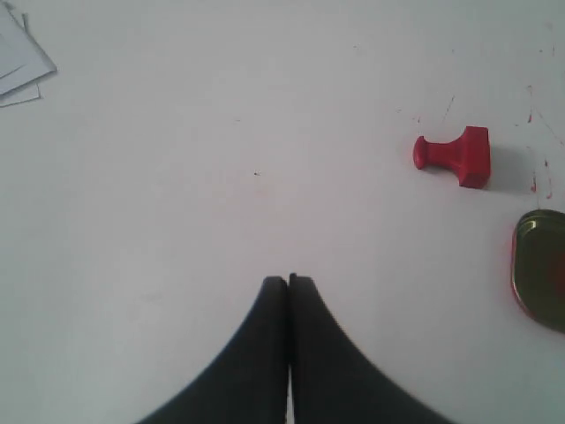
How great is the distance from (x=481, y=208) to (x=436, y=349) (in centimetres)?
11.0

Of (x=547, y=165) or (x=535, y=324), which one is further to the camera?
(x=547, y=165)

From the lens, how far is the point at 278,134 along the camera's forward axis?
342mm

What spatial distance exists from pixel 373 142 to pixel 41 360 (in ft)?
0.881

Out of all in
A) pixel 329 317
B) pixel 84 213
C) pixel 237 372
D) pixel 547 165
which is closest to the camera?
pixel 237 372

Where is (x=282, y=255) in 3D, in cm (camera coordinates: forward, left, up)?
(29.6, -0.1, -4.3)

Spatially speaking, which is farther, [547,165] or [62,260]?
[547,165]

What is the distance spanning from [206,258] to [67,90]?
184mm

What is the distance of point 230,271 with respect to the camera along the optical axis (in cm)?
28.9

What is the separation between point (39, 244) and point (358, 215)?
218 millimetres

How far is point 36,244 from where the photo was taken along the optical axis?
29.1 cm

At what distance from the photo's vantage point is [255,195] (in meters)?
0.316

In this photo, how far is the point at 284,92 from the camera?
1.190 ft

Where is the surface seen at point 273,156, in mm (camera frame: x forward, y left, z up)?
(333, 6, 27)

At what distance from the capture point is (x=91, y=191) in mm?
311

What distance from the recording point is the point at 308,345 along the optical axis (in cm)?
8.1

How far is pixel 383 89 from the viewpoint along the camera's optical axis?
370mm

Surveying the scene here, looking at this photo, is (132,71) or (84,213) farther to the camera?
(132,71)

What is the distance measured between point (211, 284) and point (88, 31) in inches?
10.04

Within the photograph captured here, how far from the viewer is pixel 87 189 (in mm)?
312

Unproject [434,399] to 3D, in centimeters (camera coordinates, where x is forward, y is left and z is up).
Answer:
(25.9, -9.1, -12.2)

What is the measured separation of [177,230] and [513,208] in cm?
24.4

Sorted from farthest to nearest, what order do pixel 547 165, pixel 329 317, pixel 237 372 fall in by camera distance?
pixel 547 165
pixel 329 317
pixel 237 372
